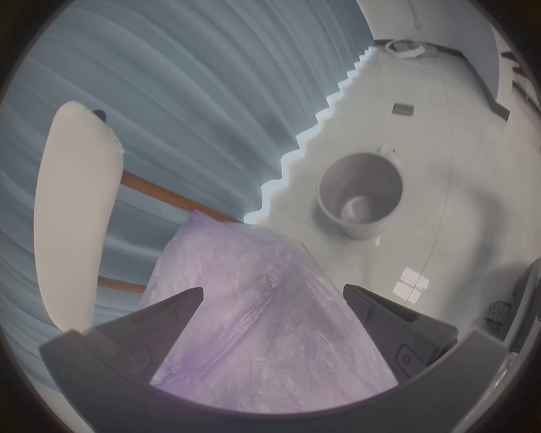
which of the point at (207, 191) and the point at (184, 98) does the camera see from farther away Answer: The point at (207, 191).
which of the point at (177, 251) and the point at (325, 239) does the camera see from farther away Answer: The point at (325, 239).
which of the point at (323, 226) and the point at (201, 106) does the camera see from farther away Answer: The point at (323, 226).
